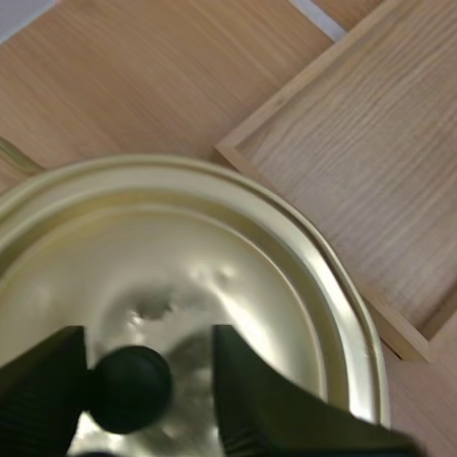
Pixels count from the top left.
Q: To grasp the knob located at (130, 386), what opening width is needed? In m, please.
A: 0.025
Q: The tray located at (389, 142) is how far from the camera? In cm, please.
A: 24.2
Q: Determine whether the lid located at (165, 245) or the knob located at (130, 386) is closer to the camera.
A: knob
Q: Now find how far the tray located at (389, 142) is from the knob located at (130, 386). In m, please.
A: 0.214
